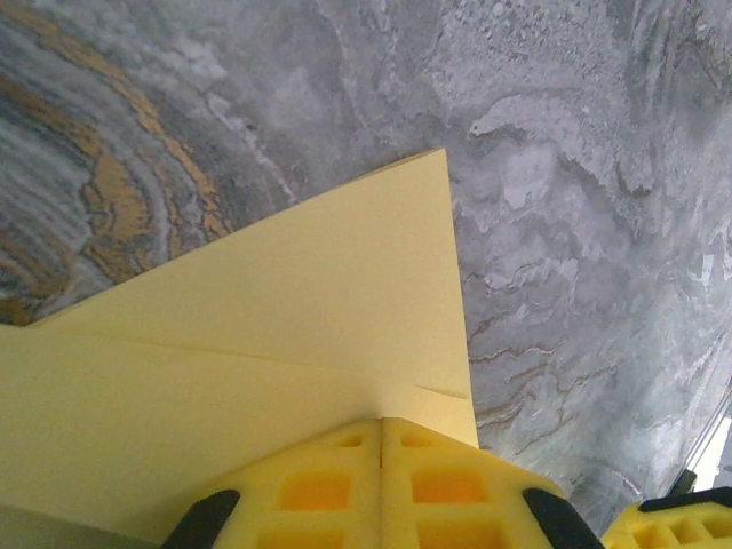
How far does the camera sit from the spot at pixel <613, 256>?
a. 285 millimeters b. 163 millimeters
b. 163 millimeters
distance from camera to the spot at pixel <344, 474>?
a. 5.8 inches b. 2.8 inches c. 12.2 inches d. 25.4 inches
b. 2.8 inches
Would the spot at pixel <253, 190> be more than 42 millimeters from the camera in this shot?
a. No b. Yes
b. Yes
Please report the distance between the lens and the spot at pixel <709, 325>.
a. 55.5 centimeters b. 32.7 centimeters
b. 32.7 centimeters
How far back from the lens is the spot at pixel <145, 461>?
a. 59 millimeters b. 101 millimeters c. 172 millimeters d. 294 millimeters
a. 59 millimeters
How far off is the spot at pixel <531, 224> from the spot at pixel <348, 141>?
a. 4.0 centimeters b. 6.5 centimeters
b. 6.5 centimeters
